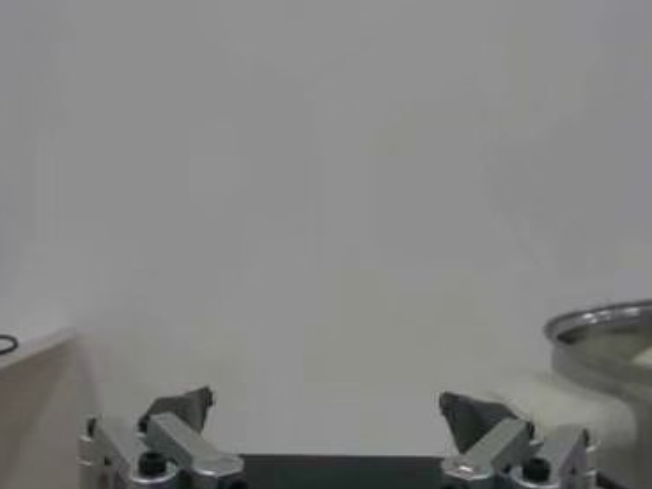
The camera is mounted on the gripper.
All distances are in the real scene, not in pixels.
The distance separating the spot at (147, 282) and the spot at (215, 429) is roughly 0.193 m.
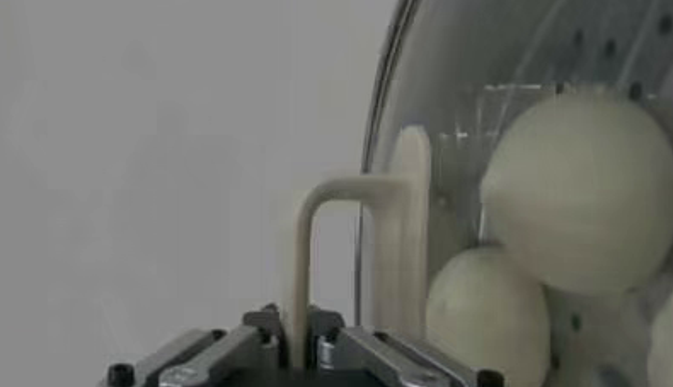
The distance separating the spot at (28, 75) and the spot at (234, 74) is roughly 0.174 m.
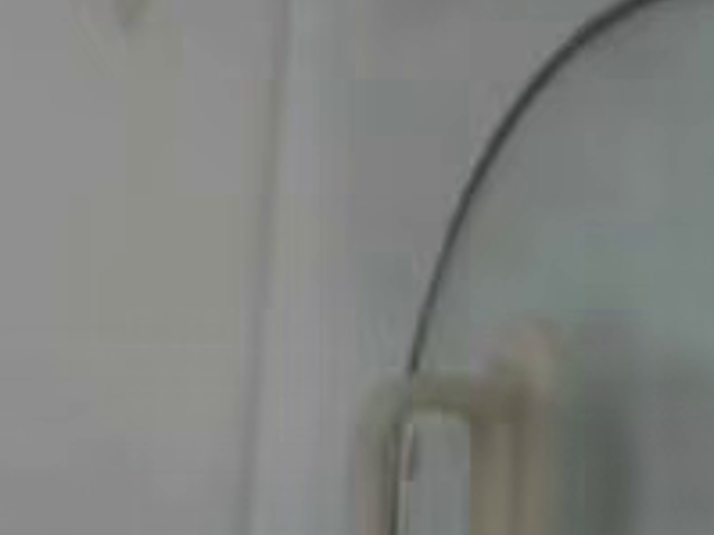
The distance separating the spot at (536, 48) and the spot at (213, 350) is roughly 0.311 m.
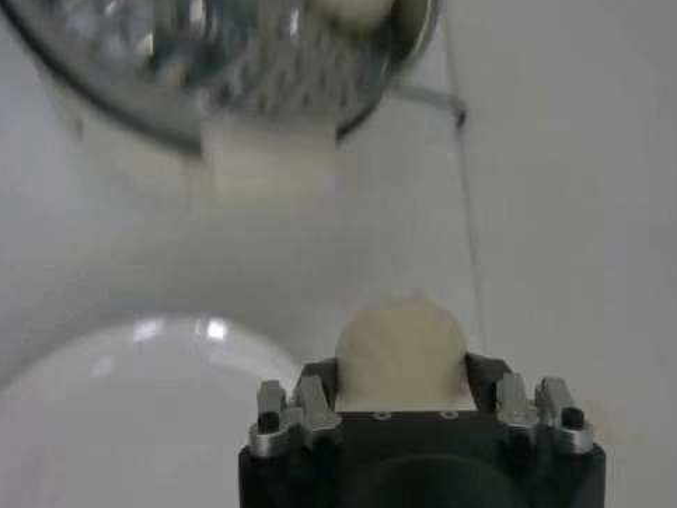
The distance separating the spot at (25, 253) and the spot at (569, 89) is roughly 0.768 m.
